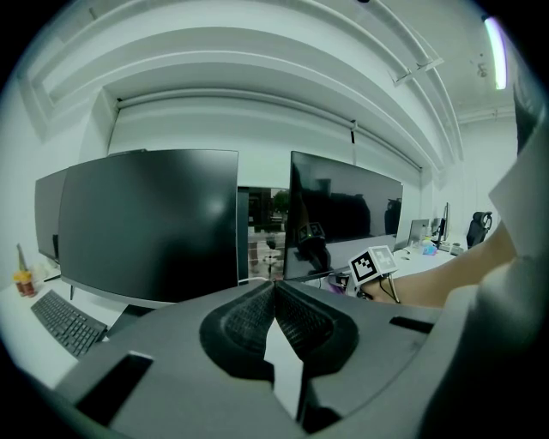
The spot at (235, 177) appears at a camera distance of 26 cm.
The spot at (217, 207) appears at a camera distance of 25 cm.
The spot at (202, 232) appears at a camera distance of 24 cm.
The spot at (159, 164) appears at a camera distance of 20 cm.
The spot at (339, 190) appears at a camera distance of 37 cm.
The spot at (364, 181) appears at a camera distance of 40 cm.
